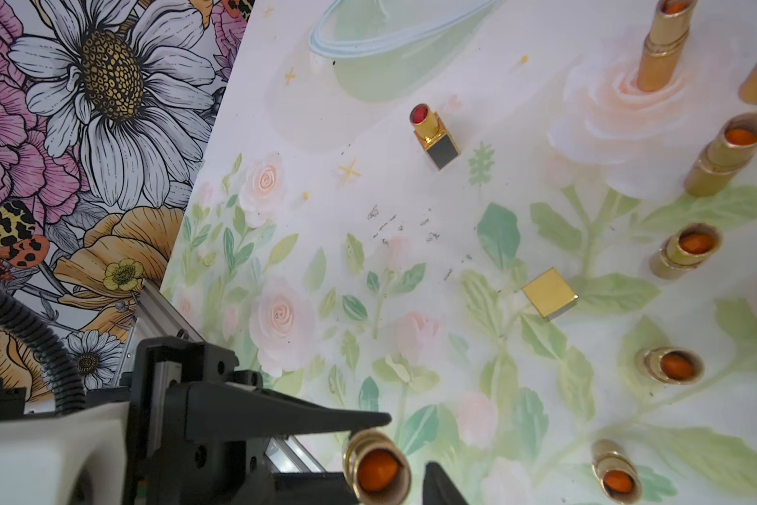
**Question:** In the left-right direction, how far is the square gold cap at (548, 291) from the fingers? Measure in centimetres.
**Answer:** 12.8 centimetres right

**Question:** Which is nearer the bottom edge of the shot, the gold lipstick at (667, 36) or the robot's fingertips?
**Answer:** the robot's fingertips

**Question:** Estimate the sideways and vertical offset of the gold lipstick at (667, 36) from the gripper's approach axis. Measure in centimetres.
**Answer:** 18.0 centimetres right / 12.7 centimetres up

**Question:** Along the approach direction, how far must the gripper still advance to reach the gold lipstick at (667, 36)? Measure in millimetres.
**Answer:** 163 millimetres

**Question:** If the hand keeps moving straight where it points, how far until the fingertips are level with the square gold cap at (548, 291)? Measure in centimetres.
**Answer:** 12.4 centimetres

